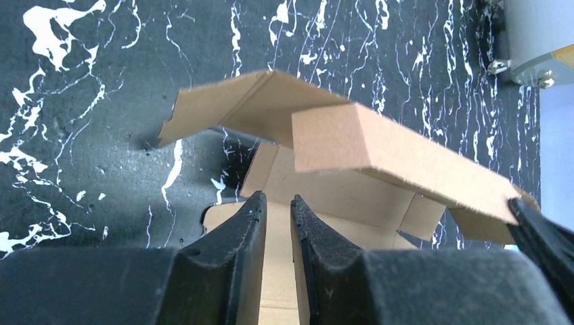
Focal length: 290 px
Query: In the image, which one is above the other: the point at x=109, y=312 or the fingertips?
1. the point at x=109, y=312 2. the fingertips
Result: 2.
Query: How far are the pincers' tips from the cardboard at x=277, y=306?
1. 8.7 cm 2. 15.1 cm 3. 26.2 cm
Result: 2.
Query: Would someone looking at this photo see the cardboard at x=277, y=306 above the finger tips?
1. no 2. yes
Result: 1.
